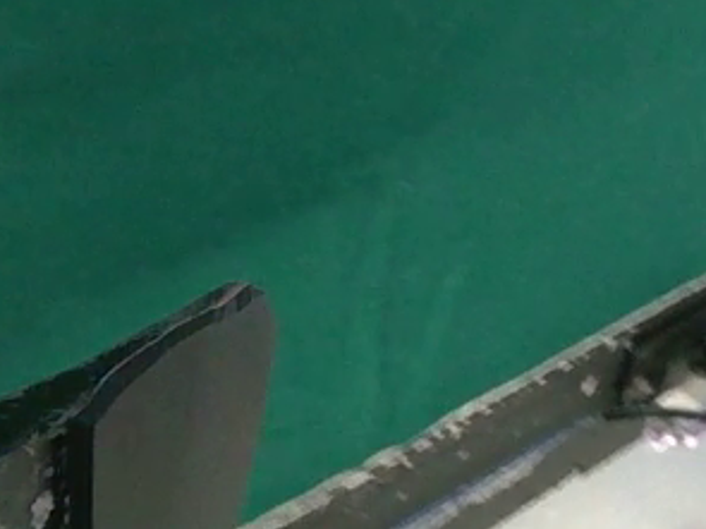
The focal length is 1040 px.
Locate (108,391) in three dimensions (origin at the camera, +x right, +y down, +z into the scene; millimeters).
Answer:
(-23, 12, 107)

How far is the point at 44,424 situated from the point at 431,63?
308 millimetres

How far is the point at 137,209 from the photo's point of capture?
0.350 m

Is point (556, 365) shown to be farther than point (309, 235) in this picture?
Yes

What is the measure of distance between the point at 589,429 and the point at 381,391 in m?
0.218

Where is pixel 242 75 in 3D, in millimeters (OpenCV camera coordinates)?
(-34, -61, 343)

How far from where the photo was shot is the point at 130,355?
11.8 centimetres

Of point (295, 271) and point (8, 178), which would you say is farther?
point (295, 271)

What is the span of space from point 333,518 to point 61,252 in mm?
238

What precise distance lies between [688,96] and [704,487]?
47.7 cm

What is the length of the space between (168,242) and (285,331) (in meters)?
0.079

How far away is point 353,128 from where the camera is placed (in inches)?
15.14

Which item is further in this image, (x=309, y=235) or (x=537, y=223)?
(x=537, y=223)

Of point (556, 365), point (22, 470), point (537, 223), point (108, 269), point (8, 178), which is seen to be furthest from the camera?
point (556, 365)

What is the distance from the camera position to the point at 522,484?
63.7 cm

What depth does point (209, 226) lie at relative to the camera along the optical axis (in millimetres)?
371

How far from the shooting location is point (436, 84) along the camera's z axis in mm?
397

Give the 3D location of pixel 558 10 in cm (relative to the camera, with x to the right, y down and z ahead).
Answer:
(8.5, -10.5, 41.4)

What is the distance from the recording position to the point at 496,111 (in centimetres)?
42.6

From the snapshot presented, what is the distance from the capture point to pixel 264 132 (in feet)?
1.187

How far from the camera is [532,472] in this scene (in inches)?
25.15

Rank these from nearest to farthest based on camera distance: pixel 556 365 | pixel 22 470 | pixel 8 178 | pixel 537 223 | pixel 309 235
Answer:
pixel 22 470 < pixel 8 178 < pixel 309 235 < pixel 537 223 < pixel 556 365

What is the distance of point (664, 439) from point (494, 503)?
183mm
